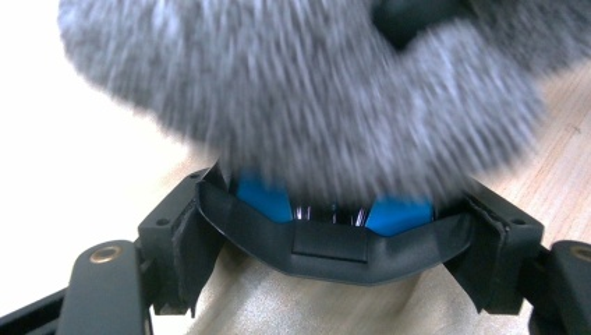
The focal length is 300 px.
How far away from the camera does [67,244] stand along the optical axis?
0.103 meters

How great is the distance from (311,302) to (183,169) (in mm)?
68

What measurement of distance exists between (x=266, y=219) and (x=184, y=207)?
0.020 meters

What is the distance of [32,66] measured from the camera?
0.145 meters

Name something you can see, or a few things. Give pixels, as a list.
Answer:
- sock (307,91)

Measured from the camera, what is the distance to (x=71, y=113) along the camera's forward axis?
0.431 ft

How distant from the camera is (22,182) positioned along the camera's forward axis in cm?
11.5

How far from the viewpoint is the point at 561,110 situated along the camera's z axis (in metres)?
0.135

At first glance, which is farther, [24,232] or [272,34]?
[24,232]

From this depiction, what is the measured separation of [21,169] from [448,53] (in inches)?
6.01

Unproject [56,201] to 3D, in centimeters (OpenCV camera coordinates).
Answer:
(-8.8, 1.2, 11.1)

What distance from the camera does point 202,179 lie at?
0.079 m

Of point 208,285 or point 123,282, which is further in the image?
point 208,285

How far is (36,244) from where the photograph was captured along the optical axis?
0.103 metres

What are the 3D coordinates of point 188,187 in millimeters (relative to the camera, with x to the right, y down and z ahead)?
(-28, 5, 80)

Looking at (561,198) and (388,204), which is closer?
(388,204)

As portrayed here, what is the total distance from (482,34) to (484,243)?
1.84 inches

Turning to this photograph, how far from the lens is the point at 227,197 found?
0.070m
